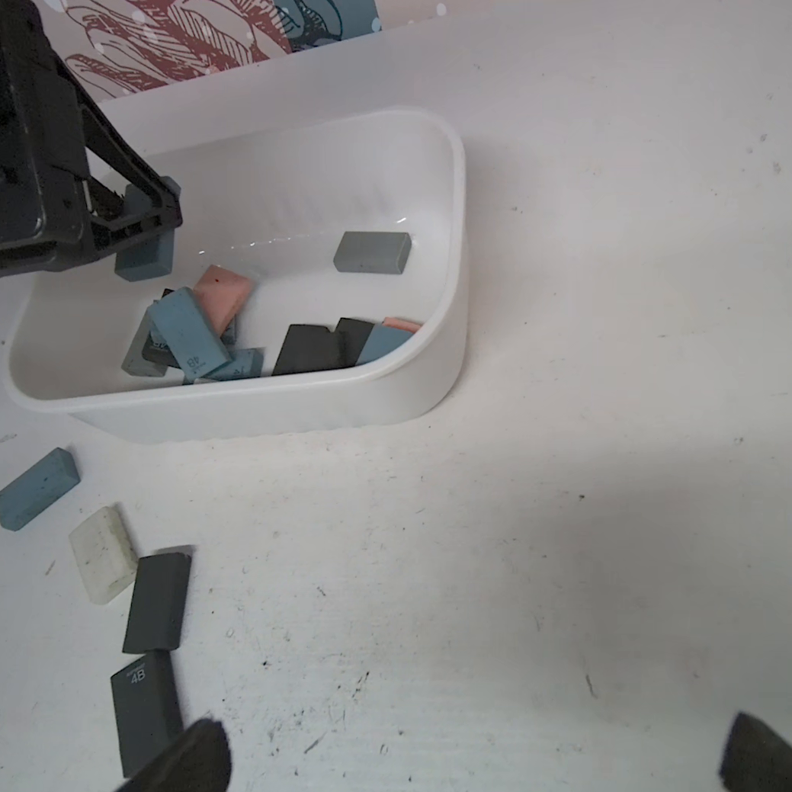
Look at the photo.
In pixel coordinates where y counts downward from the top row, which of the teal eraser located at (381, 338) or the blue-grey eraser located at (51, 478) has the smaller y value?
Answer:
the teal eraser
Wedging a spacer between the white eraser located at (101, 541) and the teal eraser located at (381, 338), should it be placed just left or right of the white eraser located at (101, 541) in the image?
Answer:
right
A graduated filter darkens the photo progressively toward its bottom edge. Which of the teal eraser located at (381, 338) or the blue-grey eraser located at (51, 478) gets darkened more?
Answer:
the blue-grey eraser
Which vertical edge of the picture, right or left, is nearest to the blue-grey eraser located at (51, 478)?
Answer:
left
